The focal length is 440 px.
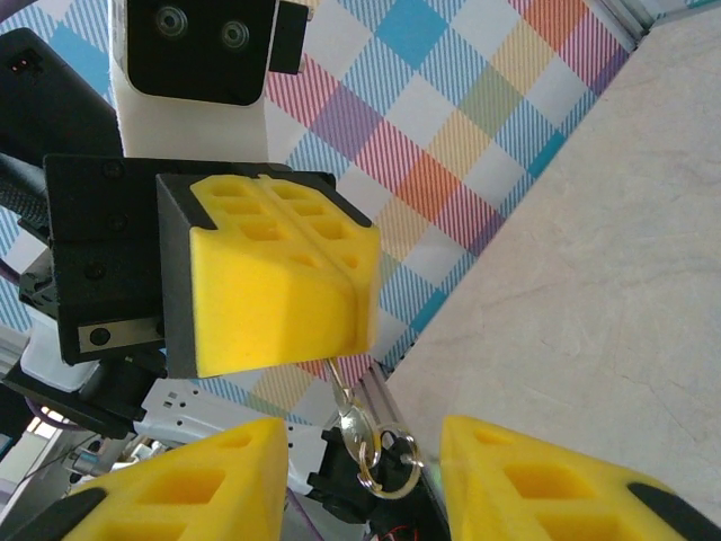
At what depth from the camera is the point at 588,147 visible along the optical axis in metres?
0.65

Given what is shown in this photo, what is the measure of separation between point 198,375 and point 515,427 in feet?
1.50

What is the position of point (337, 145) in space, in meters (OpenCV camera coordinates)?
(-0.028, -0.202, 0.708)

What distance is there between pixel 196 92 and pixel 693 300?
44.3 cm

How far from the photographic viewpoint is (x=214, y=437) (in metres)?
0.08

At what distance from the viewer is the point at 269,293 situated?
3.62 inches

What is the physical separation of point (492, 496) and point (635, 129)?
0.67 meters

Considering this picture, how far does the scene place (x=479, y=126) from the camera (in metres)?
0.74

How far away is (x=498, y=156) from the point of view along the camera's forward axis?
766mm

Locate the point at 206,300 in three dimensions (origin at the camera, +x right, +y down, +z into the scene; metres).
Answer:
(-0.032, 0.006, 0.094)

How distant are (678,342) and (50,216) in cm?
45.8

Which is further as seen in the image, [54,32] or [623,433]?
[54,32]

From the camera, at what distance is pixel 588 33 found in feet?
2.42

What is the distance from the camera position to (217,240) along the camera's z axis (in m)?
0.09

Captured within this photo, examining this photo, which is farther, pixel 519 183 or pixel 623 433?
pixel 519 183

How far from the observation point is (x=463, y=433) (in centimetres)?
8.1

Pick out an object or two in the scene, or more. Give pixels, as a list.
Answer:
- key (356, 431)

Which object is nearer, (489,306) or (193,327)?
(193,327)
